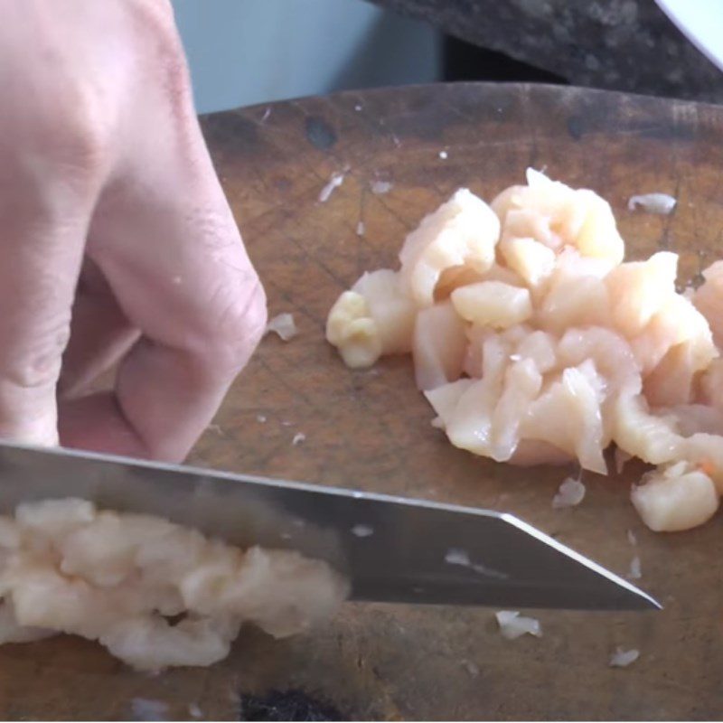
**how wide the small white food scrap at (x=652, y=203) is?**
4 millimeters

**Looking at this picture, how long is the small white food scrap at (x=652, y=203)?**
10 millimeters

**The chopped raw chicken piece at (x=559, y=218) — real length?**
28 millimeters

